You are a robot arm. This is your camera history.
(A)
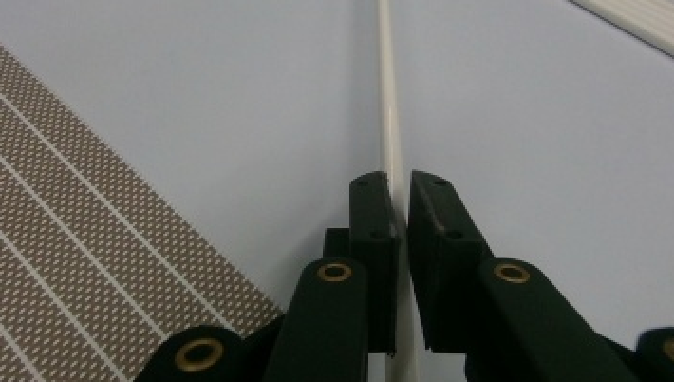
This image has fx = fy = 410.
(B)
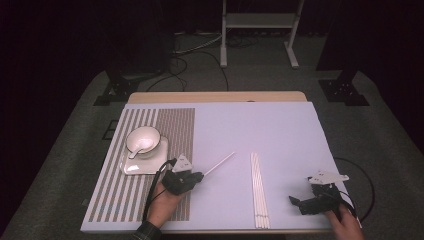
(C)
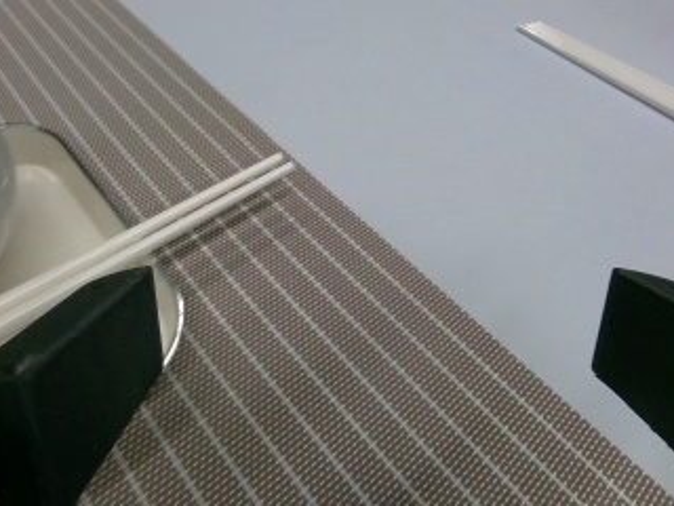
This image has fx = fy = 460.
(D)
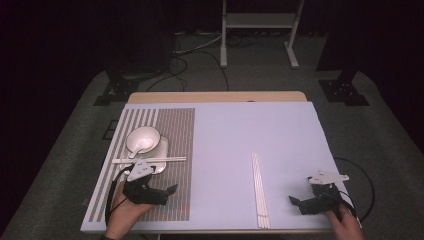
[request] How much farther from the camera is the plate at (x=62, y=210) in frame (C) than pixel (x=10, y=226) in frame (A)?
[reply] 7 centimeters
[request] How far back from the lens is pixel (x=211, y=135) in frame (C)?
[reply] 23 centimeters
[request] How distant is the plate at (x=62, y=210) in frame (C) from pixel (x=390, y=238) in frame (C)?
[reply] 14 centimeters
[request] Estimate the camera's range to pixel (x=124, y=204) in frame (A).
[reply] 13 centimeters
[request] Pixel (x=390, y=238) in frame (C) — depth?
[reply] 20 centimeters
